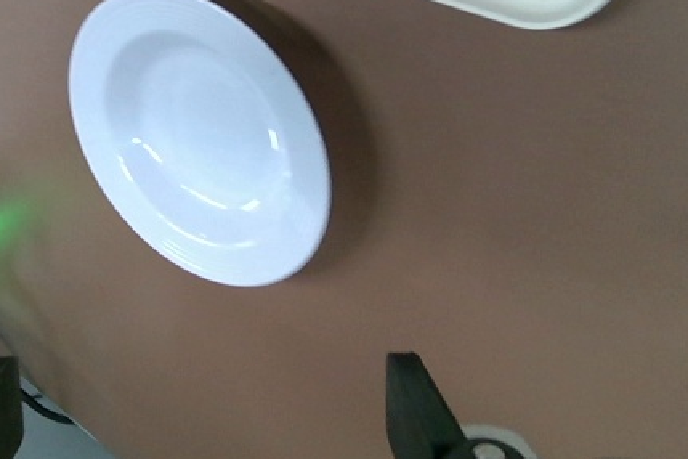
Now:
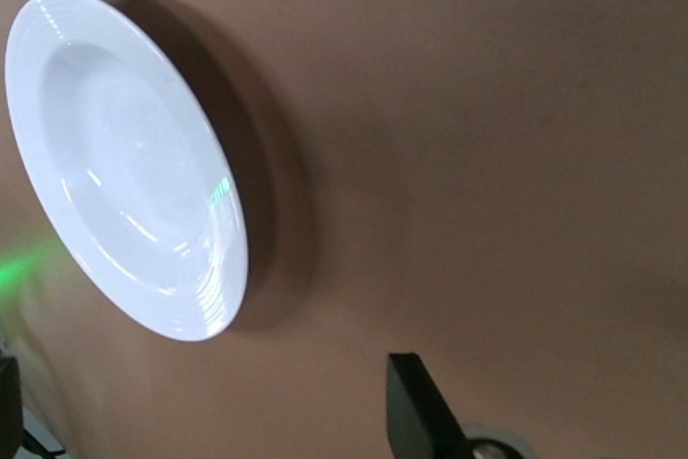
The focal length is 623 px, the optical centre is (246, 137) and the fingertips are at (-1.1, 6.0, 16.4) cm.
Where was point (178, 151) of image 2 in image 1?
[257, 128]
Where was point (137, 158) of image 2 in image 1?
[199, 130]
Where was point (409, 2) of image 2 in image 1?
[495, 32]
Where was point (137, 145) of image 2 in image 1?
[202, 120]
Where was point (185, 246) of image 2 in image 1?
[243, 208]
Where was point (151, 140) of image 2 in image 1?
[223, 117]
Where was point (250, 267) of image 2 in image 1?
[327, 227]
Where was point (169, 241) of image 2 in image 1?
[226, 202]
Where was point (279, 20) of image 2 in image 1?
[372, 31]
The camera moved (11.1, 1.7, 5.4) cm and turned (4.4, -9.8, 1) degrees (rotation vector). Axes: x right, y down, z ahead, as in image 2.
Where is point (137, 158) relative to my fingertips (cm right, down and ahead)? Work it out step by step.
Same point in image 1: (199, 130)
Lens distortion: small
With the camera's turn undone = (199, 130) rotated by (-4.4, 9.8, -1) degrees = (306, 178)
Parallax in x = 306 - 137 = 169 px
Pixels from centre = 306 - 246 = 60 px
Depth = (focal length * move right - pixels from centre * move ahead) / parallax = (623 * 11.1 - 60 * 5.4) / 169 = (6915.3 - 324) / 169 = 6591.3 / 169 = 39.0 cm
Right of the camera = (x - centre x) * depth / focal length = (137 - 246) * 39.0 / 623 = -6.8 cm
Down from the camera = (y - centre y) * depth / focal length = (158 - 137) * 39.0 / 623 = 1.3 cm
From the fingertips = (right, down, depth) - fingertips = (-6.8, 1.3, 39.0) - (-1.1, 6.0, 16.4) = (-5.7, -4.7, 22.6) cm
If I closed now, would that point be between the fingertips? no
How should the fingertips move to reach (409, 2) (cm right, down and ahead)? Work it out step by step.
Same point in image 1: (495, 32)
Lens distortion: small
With the camera's turn undone = (495, 32) rotated by (-4.4, 9.8, -1) degrees = (624, 68)
Parallax in x = 624 - 409 = 215 px
Pixels from centre = 624 - 246 = 378 px
Depth = (focal length * move right - pixels from centre * move ahead) / parallax = (623 * 11.1 - 378 * 5.4) / 215 = (6915.3 - 2041.2) / 215 = 4874.1 / 215 = 22.7 cm
Right of the camera = (x - centre x) * depth / focal length = (409 - 246) * 22.7 / 623 = 5.9 cm
Down from the camera = (y - centre y) * depth / focal length = (2 - 137) * 22.7 / 623 = -4.9 cm
From the fingertips = (right, down, depth) - fingertips = (5.9, -4.9, 22.7) - (-1.1, 6.0, 16.4) = (7.0, -10.9, 6.3) cm
If I closed now, would that point be between the fingertips? no
